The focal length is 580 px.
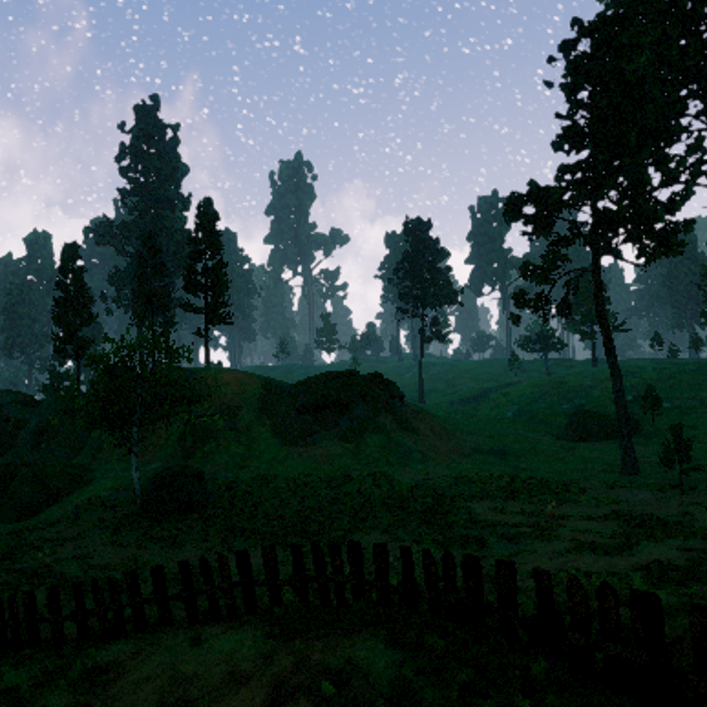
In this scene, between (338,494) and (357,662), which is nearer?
(357,662)

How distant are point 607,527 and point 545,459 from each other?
1870 cm

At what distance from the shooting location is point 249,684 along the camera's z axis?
782cm

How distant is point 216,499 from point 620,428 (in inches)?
1000

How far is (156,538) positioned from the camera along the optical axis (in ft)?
85.1

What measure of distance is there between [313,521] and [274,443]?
1559cm

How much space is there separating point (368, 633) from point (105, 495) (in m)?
31.4

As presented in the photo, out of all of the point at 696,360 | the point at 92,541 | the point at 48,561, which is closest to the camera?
the point at 48,561

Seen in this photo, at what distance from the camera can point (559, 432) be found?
53.8m

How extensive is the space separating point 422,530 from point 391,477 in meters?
10.6

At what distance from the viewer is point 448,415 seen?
67.4 metres

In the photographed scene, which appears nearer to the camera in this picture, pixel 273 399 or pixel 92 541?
pixel 92 541

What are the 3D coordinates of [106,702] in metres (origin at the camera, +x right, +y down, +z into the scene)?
(-4.01, 5.72, 8.64)

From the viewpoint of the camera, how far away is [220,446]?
42.7 m

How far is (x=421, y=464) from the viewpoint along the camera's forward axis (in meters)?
41.4

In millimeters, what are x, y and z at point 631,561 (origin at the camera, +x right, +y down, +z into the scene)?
(8770, 6796, 19520)

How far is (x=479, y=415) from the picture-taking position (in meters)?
67.7

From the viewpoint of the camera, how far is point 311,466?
39647mm

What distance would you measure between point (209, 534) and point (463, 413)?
153ft

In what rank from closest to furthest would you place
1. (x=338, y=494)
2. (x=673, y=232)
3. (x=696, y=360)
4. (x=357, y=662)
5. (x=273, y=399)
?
(x=357, y=662) < (x=338, y=494) < (x=673, y=232) < (x=273, y=399) < (x=696, y=360)

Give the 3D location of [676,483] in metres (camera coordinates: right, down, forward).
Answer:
(17.89, 7.54, 34.95)

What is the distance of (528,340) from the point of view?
83177 mm
